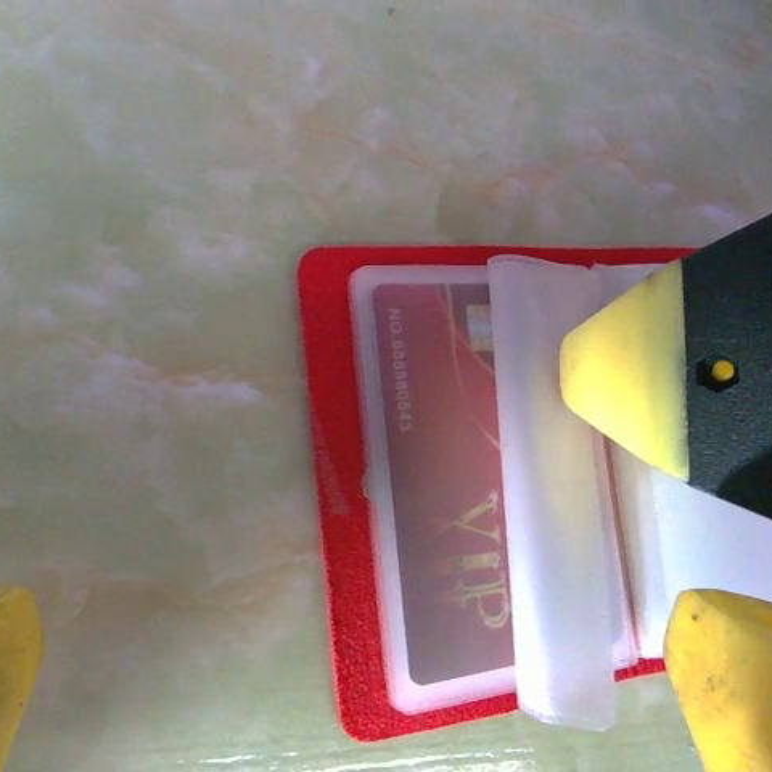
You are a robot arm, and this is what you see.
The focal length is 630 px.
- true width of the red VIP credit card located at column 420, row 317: 3.1 centimeters
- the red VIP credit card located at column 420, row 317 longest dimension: 9.5 centimeters
